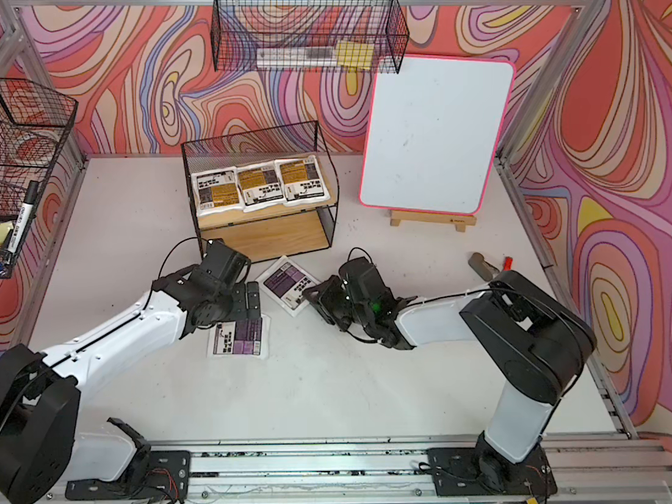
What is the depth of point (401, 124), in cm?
97.2
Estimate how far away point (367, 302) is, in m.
0.748
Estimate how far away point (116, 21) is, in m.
0.975
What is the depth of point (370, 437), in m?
0.808
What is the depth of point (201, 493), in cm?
73.2
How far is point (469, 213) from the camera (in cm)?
103.3
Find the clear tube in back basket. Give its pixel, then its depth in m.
(275, 57), 0.831 m
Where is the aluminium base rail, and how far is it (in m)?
(191, 493), 0.741 m
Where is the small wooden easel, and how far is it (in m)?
(459, 221), 1.030 m
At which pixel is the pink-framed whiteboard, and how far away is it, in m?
(433, 143), 0.969 m
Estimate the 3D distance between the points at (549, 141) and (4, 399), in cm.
118.5
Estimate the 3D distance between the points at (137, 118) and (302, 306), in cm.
64.7
